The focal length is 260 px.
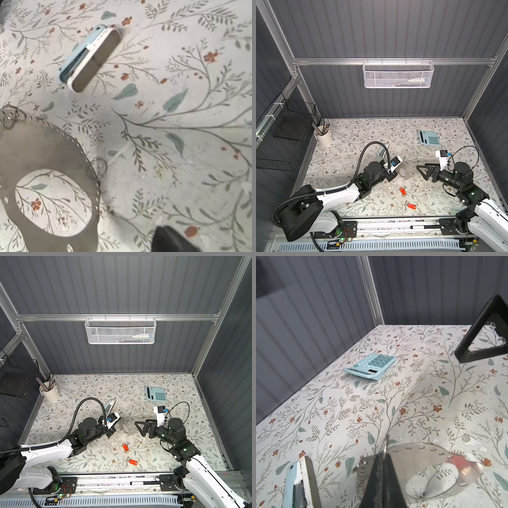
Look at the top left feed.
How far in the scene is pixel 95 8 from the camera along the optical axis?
46.3 centimetres

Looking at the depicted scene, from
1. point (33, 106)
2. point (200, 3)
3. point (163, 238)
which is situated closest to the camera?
point (163, 238)

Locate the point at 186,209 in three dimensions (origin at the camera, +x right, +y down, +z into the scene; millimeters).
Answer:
(46, 67, 270)

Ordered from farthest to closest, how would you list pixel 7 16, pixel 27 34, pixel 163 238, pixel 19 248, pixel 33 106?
pixel 7 16 → pixel 27 34 → pixel 33 106 → pixel 19 248 → pixel 163 238

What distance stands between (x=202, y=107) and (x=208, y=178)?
0.069 meters

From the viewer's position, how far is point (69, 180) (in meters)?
0.327

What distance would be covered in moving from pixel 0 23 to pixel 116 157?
534mm

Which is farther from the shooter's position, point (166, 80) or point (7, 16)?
point (7, 16)

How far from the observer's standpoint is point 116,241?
27.8 centimetres

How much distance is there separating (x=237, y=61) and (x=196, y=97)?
0.050 m

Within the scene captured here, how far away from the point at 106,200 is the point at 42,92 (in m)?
0.214

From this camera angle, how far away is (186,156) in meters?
0.290

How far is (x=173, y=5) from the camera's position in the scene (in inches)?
15.07

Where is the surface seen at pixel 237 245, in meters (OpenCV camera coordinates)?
(0.075, 0.082, 0.248)

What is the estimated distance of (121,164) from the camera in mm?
312

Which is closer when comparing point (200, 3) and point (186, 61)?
point (186, 61)

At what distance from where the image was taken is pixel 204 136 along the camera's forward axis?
292 mm

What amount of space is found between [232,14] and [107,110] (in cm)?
17.1

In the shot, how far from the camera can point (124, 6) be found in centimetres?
42.7

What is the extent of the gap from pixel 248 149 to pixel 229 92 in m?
0.056

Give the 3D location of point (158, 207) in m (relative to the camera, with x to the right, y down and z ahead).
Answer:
(0.025, 0.071, 0.278)

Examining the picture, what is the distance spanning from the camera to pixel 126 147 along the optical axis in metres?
0.318
